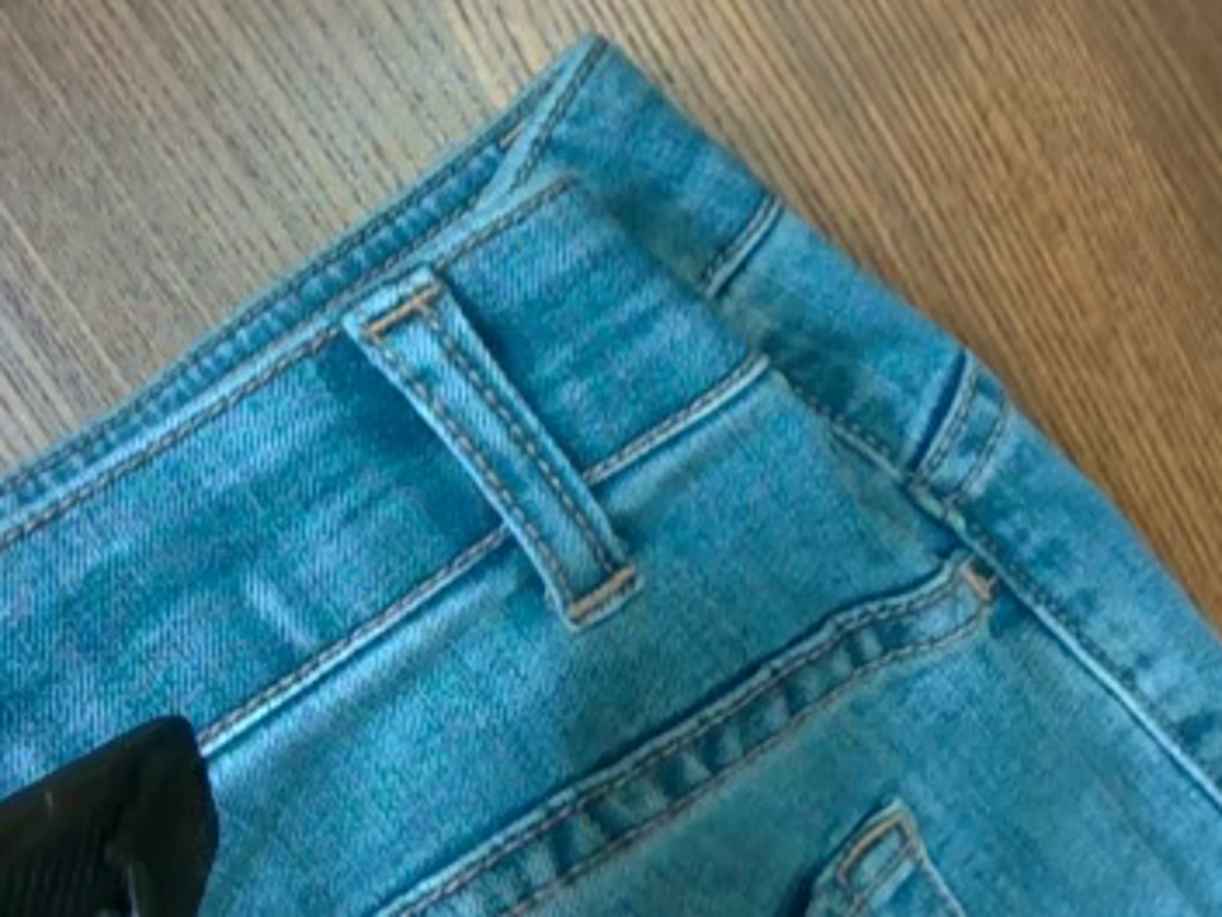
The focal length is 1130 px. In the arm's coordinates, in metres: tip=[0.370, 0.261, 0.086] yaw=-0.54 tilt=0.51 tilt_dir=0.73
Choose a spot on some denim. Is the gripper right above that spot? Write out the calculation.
Denim: at (702, 686)
Spot straight below the gripper: (653, 606)
Offset right in the image ≈ 0.008 m
Offset up in the image ≈ -0.014 m
Image right, in the arm's axes = (cos(yaw), sin(yaw)) = (cos(-0.54), sin(-0.54)) = (0.858, -0.514)
Image up, in the arm's axes = (-sin(yaw), cos(yaw)) = (0.514, 0.858)
Move = offset right × image right + offset up × image up = 0.008 × (0.858, -0.514) + (-0.014) × (0.514, 0.858) = (0.000, -0.016) m
New position = tip + move = (0.370, 0.261) + (0.000, -0.016) = (0.370, 0.245) m
Length of the move = √(0.000² + (-0.016)²) = 0.016 m
Lined up (within 0.02 m)? 0.016 < 0.02, so yes
